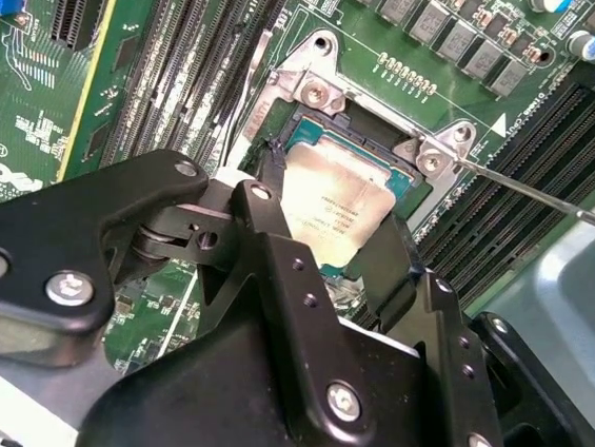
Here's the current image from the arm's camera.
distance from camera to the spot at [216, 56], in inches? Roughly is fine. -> 5in
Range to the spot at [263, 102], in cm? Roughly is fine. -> 14cm
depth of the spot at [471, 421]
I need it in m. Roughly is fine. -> 0.07m
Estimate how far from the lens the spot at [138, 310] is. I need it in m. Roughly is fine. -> 0.19m
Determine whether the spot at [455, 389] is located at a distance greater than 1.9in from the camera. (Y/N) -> Y
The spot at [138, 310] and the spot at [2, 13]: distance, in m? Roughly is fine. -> 0.12m
